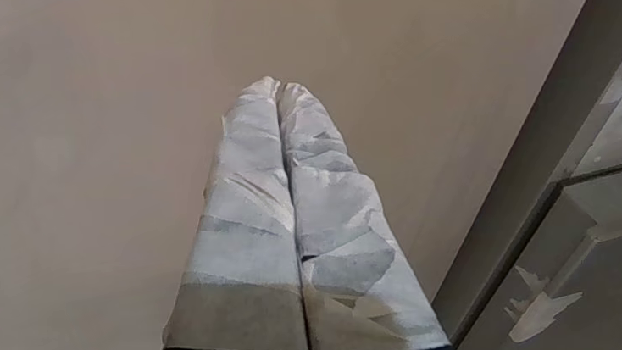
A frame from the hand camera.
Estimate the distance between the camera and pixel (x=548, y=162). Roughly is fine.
446 mm.

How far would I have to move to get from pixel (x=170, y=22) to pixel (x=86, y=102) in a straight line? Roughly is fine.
61 mm.

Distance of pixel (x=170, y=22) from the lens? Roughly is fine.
244 mm.

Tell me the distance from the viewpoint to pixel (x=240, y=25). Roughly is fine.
260 mm.

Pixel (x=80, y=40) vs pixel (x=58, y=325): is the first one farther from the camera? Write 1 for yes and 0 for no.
0

